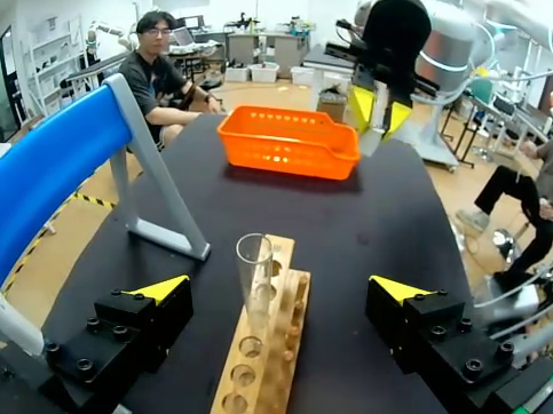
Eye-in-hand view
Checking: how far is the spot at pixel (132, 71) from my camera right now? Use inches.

38.1 inches

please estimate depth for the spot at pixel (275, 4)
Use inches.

140.5 inches

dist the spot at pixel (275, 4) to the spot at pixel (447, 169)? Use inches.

171.6 inches

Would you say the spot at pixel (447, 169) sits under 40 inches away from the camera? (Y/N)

N

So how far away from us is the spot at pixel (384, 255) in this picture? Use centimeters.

37.4 centimeters

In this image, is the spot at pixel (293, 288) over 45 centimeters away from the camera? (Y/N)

N

